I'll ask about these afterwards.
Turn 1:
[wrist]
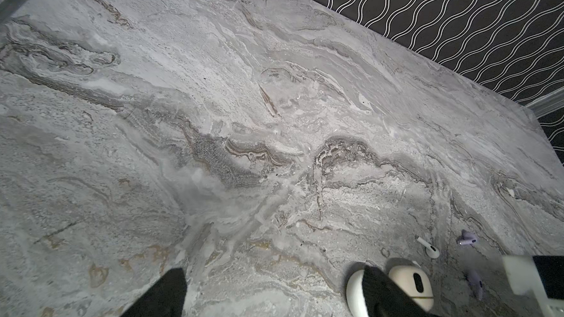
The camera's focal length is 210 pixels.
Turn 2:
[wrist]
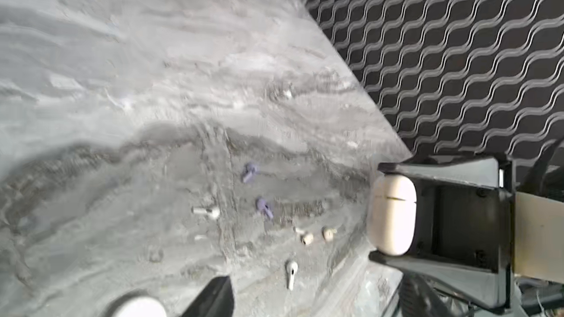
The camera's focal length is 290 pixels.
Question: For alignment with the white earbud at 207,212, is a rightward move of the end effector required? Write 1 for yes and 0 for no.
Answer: 0

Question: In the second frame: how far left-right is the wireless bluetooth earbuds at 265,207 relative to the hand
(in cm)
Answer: 7.7 cm to the left to line up with the wireless bluetooth earbuds at 265,207.

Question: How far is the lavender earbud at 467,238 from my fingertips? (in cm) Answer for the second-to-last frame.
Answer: Looks like 37.7 cm.

